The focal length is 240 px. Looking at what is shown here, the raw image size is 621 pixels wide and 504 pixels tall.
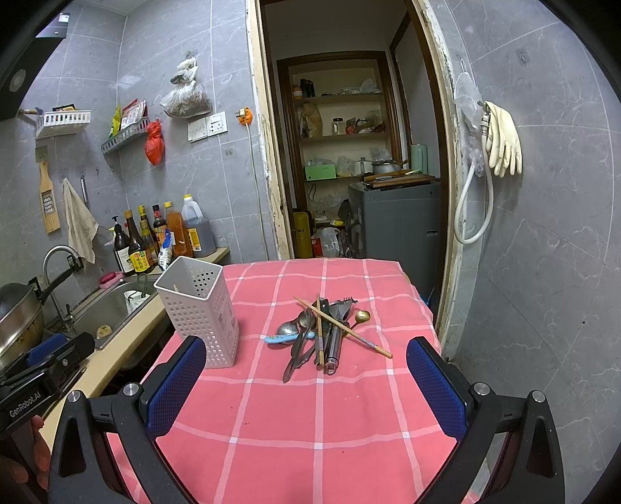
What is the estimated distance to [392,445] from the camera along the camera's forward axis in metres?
0.20

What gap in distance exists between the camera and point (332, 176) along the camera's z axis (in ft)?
6.01

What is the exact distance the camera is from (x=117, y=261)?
0.80 metres

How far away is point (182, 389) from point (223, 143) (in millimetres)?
899

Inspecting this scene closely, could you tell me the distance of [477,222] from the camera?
75.8cm

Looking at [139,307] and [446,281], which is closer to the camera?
[139,307]

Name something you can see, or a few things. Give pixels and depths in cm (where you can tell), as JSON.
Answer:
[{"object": "doorway", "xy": [349, 155], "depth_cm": 193.4}, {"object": "grey tiled wall", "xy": [543, 233]}]

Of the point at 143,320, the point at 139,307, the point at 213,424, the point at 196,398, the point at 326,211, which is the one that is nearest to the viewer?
the point at 213,424

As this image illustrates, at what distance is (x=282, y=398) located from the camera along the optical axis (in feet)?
0.96

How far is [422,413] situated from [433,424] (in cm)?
2.2

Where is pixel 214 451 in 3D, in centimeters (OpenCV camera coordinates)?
(-11.5, 22.3, 21.6)

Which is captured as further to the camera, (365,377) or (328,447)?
(365,377)

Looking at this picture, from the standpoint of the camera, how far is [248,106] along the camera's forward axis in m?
0.70

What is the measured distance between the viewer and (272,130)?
758 mm

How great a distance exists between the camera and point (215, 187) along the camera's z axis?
840mm

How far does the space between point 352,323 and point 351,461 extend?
25.9cm

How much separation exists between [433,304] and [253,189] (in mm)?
1072

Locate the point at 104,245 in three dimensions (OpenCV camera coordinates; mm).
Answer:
(-870, -108, 750)
